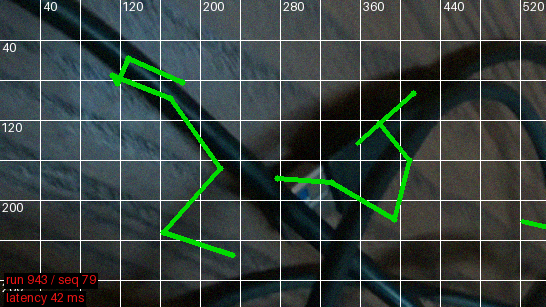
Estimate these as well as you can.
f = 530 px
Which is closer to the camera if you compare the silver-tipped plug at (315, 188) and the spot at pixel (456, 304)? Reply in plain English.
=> The silver-tipped plug at (315, 188).
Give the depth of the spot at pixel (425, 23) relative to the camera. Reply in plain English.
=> Roughly 11.6 cm.
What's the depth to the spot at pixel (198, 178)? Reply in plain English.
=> 9.5 cm, roughly.
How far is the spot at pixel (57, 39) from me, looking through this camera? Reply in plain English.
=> Estimated at 8.0 cm.
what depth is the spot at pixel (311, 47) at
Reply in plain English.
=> Its depth is about 10.2 cm.
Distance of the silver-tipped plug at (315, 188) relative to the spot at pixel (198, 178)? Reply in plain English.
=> It's about 2.3 cm.
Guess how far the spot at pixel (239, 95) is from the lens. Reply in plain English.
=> Looks like 9.7 cm.
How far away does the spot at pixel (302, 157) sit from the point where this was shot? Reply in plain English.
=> Depth: 10.6 cm.
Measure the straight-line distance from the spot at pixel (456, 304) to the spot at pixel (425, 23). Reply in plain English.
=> I get 7.5 cm.
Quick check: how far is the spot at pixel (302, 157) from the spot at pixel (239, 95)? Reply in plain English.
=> ~1.9 cm
